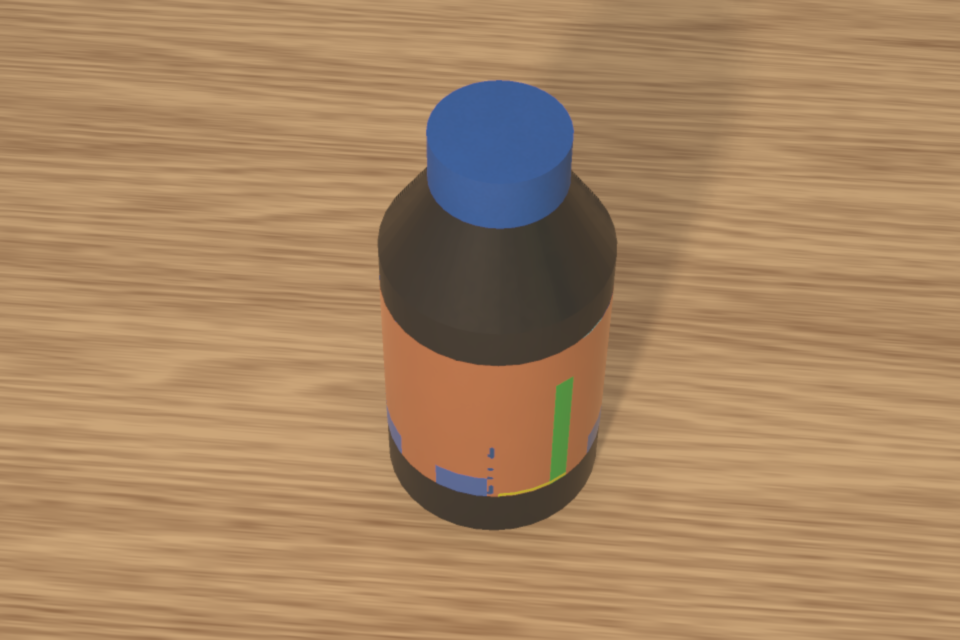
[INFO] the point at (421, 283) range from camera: 35.9 centimeters
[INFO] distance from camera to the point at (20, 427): 43.4 centimeters
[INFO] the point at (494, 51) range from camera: 52.5 centimeters
